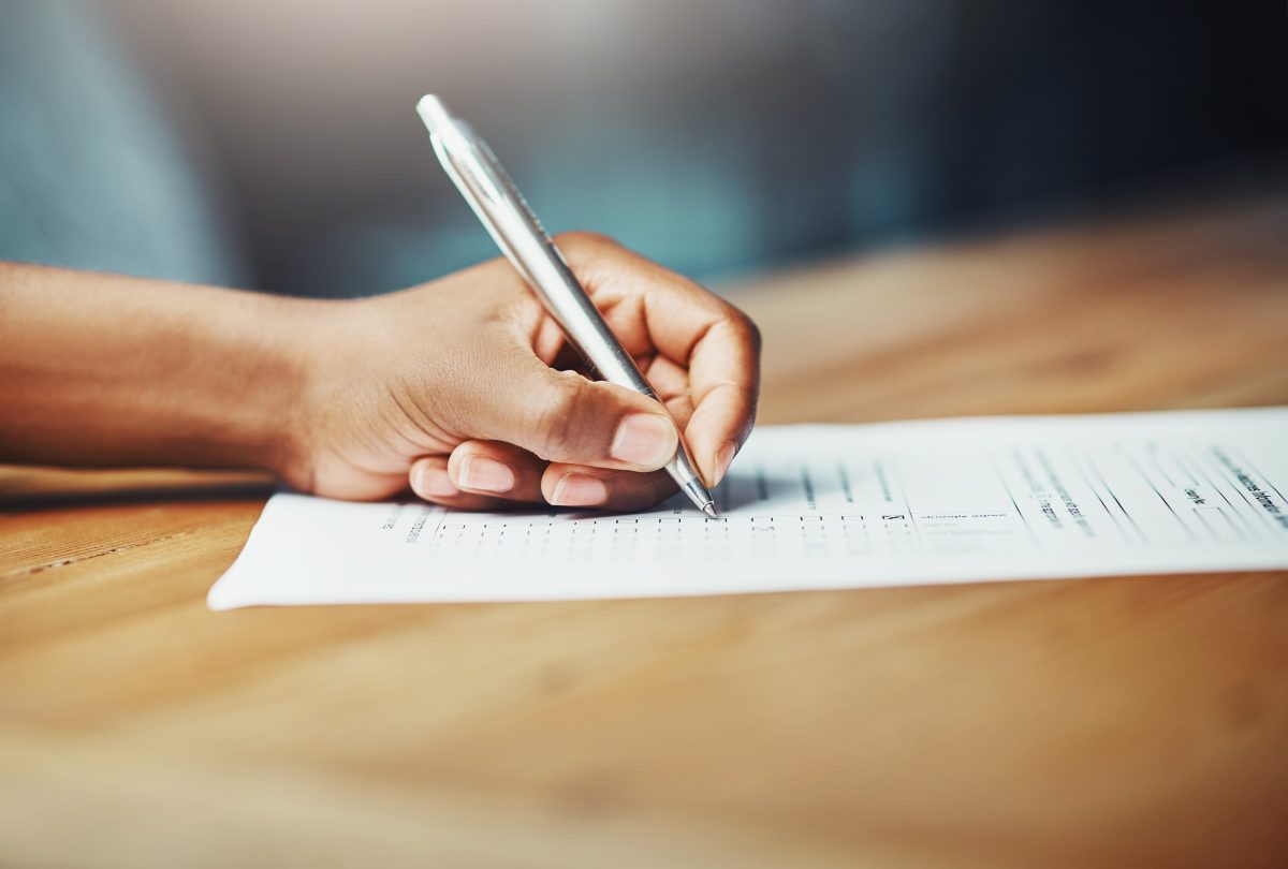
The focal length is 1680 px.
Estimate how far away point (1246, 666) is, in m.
0.339
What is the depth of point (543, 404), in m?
0.404
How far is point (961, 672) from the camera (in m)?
0.340
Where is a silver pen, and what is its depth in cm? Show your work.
Pixel: (543, 264)
Edge pixels: (424, 98), (714, 515)
Size in the image = √((714 - 424)² + (515 - 98)²) = 508 px
True size ≈ 13.2 cm
Distance = focal length · true size / size in the image = 1680 · 13.2 / 508 = 43.7 cm
